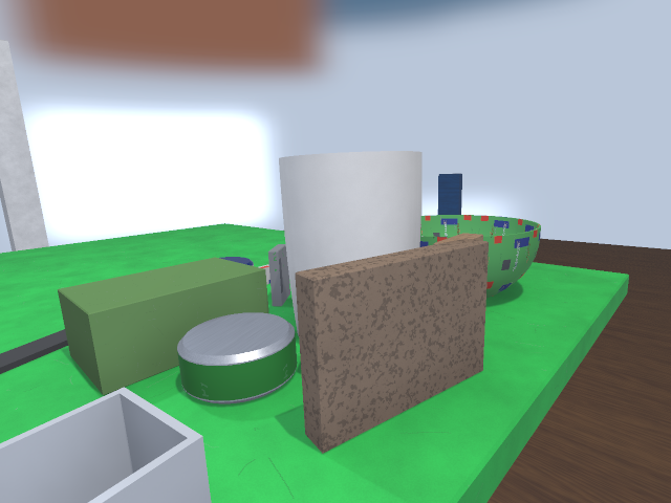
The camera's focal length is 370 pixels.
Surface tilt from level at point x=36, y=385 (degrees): 0°
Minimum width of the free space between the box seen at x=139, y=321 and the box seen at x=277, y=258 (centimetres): 4.2 cm
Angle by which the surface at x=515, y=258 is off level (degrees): 80°
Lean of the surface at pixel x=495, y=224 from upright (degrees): 3°
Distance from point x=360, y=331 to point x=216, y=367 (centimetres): 10.2 cm
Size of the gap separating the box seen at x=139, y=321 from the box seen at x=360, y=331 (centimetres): 14.0 cm
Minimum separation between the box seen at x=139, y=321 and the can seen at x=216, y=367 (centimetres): 0.8 cm
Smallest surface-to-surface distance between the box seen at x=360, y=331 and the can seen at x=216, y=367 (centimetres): 4.8 cm
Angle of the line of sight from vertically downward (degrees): 78°
